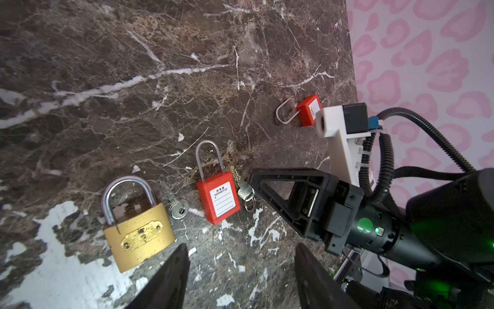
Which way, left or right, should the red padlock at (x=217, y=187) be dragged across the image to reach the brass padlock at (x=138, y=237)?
left
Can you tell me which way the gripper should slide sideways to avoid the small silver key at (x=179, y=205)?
right
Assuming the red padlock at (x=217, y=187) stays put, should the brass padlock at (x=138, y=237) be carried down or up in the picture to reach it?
up
